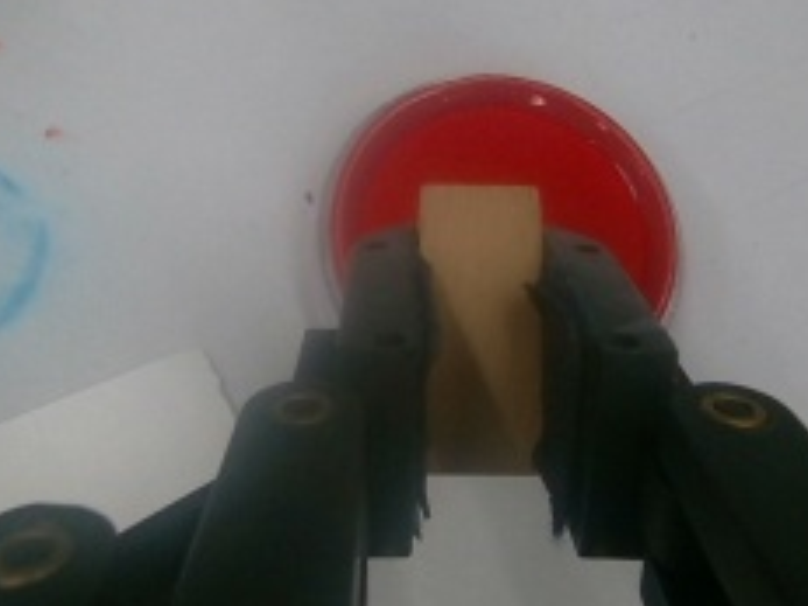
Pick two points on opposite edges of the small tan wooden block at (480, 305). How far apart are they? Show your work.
Real span ≈ 3.6 cm
Edges: (480, 187), (480, 474)
Span in pixels = 474 - 187 = 287 px
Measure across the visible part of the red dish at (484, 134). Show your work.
Real span ≈ 7.3 cm
Edges: (340, 171), (667, 203)
Span in pixels = √((667 - 340)² + (203 - 171)²) = 329 px
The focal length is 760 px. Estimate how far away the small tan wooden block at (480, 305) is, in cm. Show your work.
Distance = focal length × real span / span in pixels = 760 × 3.6 / 287 = 9.5 cm
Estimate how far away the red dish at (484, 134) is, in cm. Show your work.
Distance = focal length × real span / span in pixels = 760 × 7.3 / 329 = 16.9 cm
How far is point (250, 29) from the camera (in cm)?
19.1
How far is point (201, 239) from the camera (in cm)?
17.2
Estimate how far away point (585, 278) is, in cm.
9.0
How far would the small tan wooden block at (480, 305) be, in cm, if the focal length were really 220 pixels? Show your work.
Distance = focal length × real span / span in pixels = 220 × 3.6 / 287 = 2.8 cm
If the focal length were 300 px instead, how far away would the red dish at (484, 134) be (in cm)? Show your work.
Distance = focal length × real span / span in pixels = 300 × 7.3 / 329 = 6.7 cm
